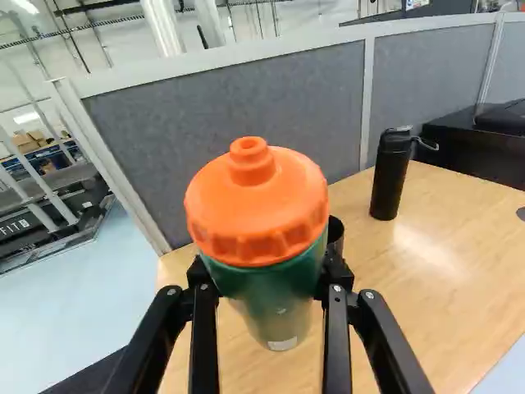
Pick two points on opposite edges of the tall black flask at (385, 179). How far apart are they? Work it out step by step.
True size ≈ 20.9 cm
Opposite edges: (370, 205), (413, 136)
Apparent size = √((413 − 370)² + (205 − 136)²) = 81 px
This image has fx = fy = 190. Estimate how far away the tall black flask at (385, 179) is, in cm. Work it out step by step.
Distance = focal length × true size / apparent size = 190 × 20.9 / 81 = 49.0 cm
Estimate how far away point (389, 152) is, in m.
0.48
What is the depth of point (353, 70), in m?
0.66
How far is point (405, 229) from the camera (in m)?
0.53
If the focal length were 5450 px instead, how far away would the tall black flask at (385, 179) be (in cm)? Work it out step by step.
Distance = focal length × true size / apparent size = 5450 × 20.9 / 81 = 1406.2 cm
